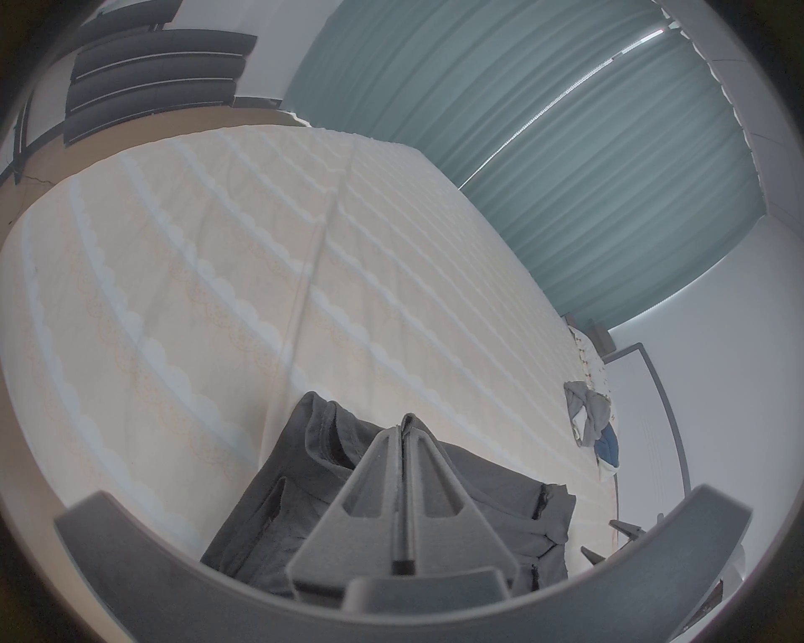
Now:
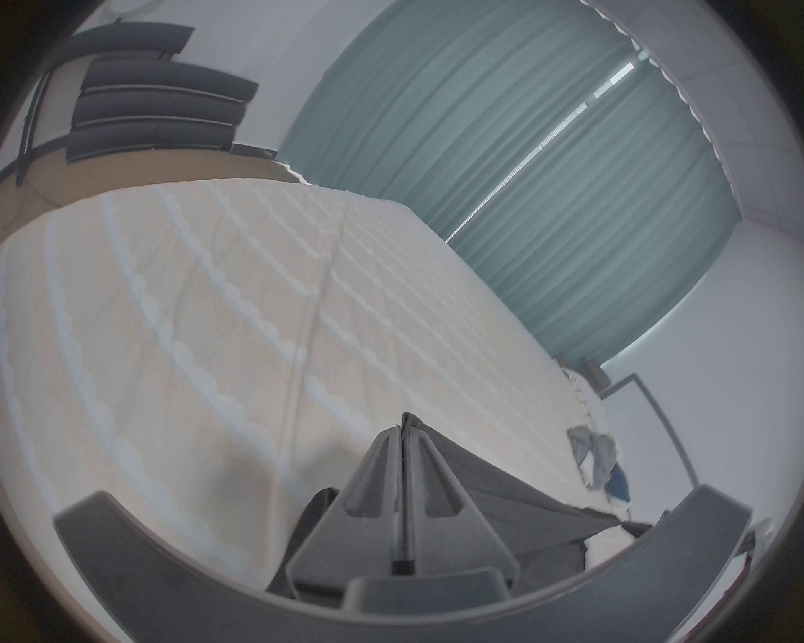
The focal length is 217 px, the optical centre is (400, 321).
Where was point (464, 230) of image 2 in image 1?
[478, 177]
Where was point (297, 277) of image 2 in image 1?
[306, 208]
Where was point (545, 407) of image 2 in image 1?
[545, 356]
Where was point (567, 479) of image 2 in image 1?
[559, 426]
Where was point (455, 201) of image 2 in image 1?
[470, 147]
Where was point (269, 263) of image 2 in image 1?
[280, 197]
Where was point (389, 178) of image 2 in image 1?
[400, 123]
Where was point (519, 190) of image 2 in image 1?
[538, 140]
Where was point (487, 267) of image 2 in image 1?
[500, 217]
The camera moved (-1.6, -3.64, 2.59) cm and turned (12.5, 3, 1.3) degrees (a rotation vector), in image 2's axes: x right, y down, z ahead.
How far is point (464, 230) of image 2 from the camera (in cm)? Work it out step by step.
Match in image 1: (478, 177)
Lens distortion: too large to triangulate
Depth by eye ~ 135.6 cm
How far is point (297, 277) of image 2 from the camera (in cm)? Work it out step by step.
Match in image 1: (306, 208)
Lens distortion: too large to triangulate
Depth by eye ~ 26.1 cm
